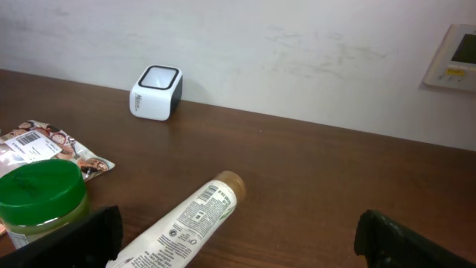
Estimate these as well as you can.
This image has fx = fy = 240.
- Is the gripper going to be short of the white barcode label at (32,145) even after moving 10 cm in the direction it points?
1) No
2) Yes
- 2
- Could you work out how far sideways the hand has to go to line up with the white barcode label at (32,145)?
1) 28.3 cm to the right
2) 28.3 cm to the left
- 2
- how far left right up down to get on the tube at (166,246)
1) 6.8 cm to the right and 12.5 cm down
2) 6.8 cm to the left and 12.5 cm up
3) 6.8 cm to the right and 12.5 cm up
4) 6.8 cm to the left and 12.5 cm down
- 4
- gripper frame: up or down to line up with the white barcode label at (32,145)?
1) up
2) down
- 2
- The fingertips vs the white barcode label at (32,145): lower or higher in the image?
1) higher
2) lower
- 2
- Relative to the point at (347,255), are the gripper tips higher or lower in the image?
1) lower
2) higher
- 2
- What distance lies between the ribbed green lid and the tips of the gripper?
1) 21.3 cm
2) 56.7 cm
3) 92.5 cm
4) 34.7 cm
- 1
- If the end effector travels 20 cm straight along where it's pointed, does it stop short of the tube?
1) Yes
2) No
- 2
